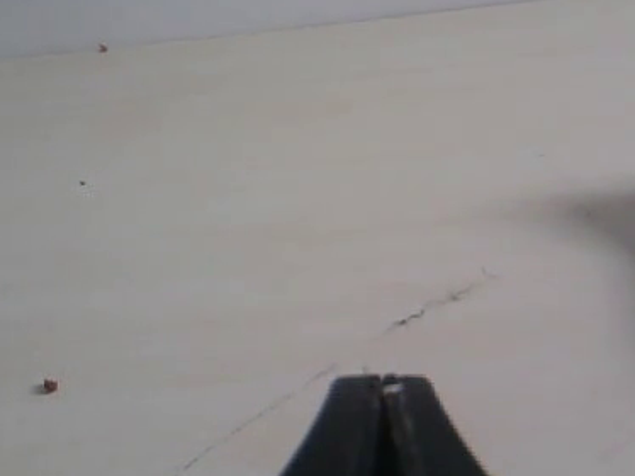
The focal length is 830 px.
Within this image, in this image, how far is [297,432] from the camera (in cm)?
33.7

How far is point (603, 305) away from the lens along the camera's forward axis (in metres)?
0.364

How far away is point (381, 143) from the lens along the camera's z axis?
50.4 cm

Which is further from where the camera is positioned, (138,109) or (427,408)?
(138,109)

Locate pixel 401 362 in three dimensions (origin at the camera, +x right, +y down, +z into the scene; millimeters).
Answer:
(36, 53, 356)

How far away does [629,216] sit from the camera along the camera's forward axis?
1.349 feet

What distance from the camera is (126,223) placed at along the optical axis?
475 millimetres

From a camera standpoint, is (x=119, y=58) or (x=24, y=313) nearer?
(x=24, y=313)

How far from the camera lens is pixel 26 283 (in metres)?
0.444

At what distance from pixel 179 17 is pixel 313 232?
0.977ft

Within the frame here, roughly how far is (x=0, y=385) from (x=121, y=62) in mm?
337

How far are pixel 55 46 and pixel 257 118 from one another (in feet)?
0.737

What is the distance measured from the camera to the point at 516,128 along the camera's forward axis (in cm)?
49.6

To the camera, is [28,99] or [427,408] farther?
[28,99]

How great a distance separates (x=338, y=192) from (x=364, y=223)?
0.035 meters

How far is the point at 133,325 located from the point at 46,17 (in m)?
0.358

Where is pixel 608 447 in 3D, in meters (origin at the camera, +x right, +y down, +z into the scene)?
(0.107, 0.077, 0.305)

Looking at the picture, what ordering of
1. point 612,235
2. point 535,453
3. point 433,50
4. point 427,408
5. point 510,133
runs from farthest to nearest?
1. point 433,50
2. point 510,133
3. point 612,235
4. point 535,453
5. point 427,408

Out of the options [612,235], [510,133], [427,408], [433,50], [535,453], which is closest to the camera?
[427,408]

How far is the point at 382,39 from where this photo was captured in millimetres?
626

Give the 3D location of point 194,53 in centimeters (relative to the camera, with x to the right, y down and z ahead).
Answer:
(-9.5, -14.3, 65.2)

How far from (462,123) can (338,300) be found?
17.2cm

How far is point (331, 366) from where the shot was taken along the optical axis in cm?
36.2
